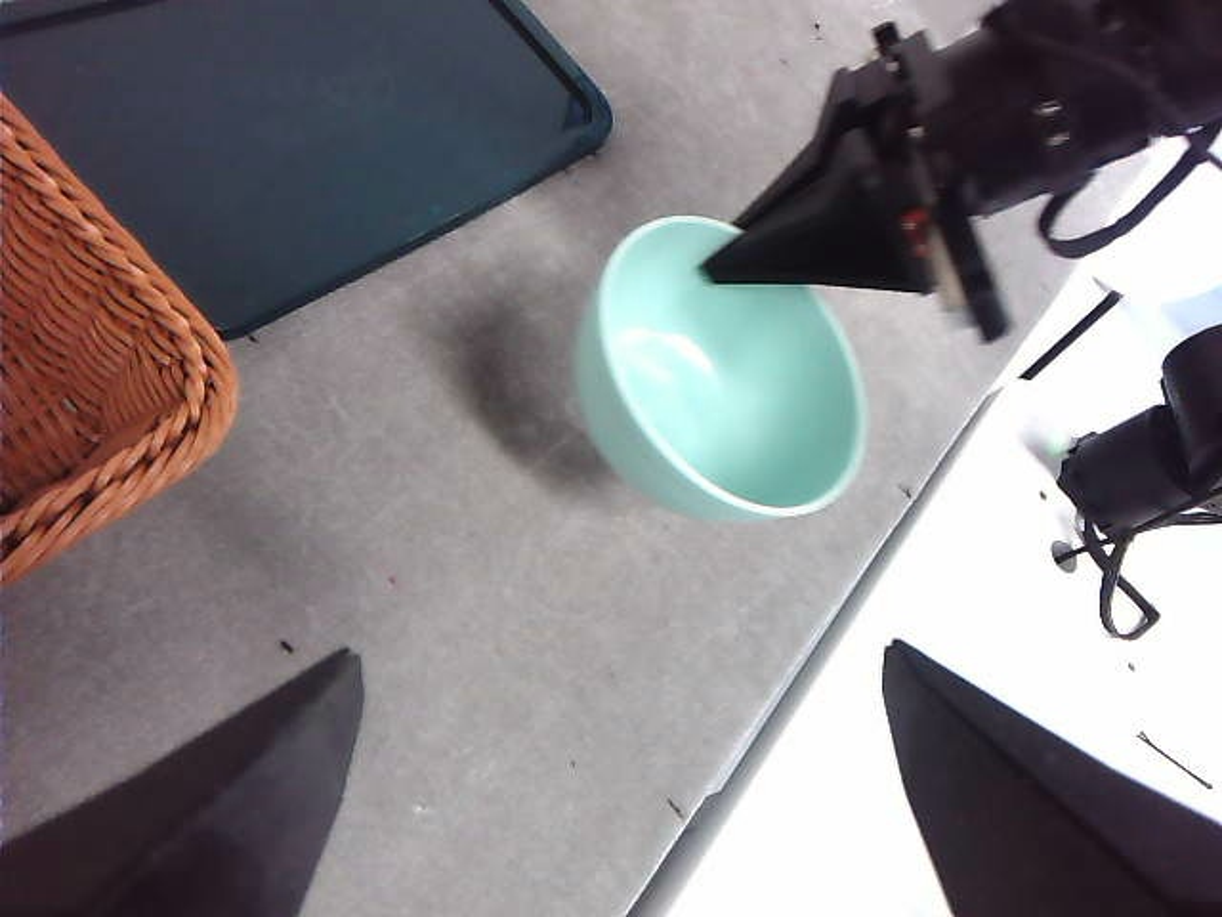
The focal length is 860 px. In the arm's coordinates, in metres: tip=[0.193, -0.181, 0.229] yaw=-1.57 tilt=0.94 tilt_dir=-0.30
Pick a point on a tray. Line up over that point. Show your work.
Tray: at (289, 134)
Where the gripper would land: (393, 843)
Error right in the image ≈ -0.084 m
Error up in the image ≈ 0.281 m
Image right, in the arm's axes = (cos(yaw), sin(yaw)) = (cos(-1.57), sin(-1.57)) = (0.001, -1.000)
Image up, in the arm's axes = (-sin(yaw), cos(yaw)) = (1.000, 0.001)
Move = error right * image right + error up * image up = -0.084 * (0.001, -1.000) + 0.281 * (1.000, 0.001) = (0.281, 0.084) m
New position = tip + move = (0.193, -0.181) + (0.281, 0.084) = (0.474, -0.097) m
Distance to move = sqrt(0.281^2 + 0.084^2) = 0.293 m
Lined up already (within 0.02 m)? 0.293 >= 0.02, so no
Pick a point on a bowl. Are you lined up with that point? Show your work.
Bowl: at (726, 392)
Where the gripper would land: (393, 843)
Error right in the image ≈ 0.114 m
Error up in the image ≈ 0.181 m
Image right, in the arm's axes = (cos(yaw), sin(yaw)) = (cos(-1.57), sin(-1.57)) = (0.001, -1.000)
Image up, in the arm's axes = (-sin(yaw), cos(yaw)) = (1.000, 0.001)
Move = error right * image right + error up * image up = 0.114 * (0.001, -1.000) + 0.181 * (1.000, 0.001) = (0.181, -0.114) m
New position = tip + move = (0.193, -0.181) + (0.181, -0.114) = (0.374, -0.295) m
Distance to move = sqrt(0.181^2 + (-0.114)^2) = 0.214 m
Lined up (within 0.02 m)? 0.214 >= 0.02, so no
